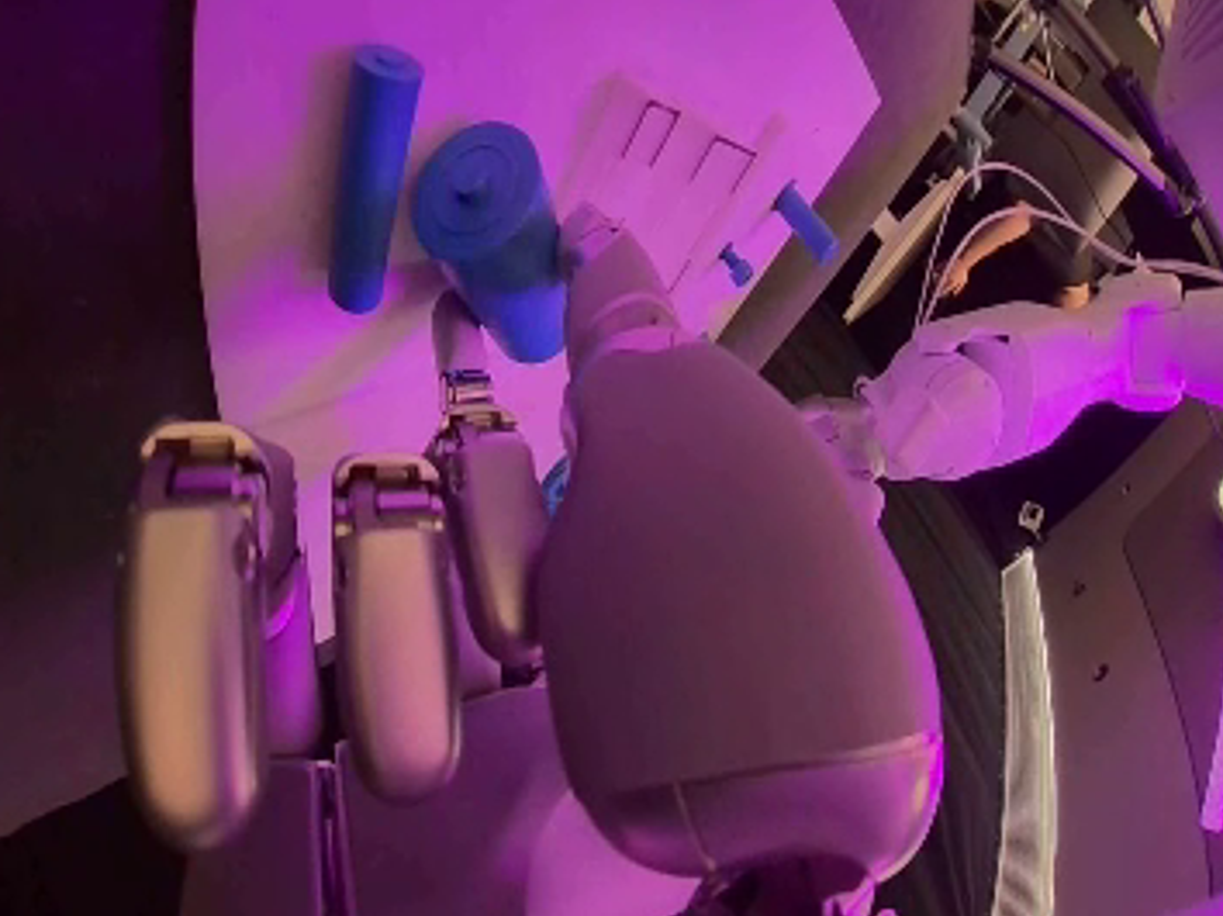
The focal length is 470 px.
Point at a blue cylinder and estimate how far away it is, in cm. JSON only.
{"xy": [385, 84], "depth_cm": 7.5}
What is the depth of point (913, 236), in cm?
132.7
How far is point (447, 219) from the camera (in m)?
0.106
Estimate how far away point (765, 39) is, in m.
0.154
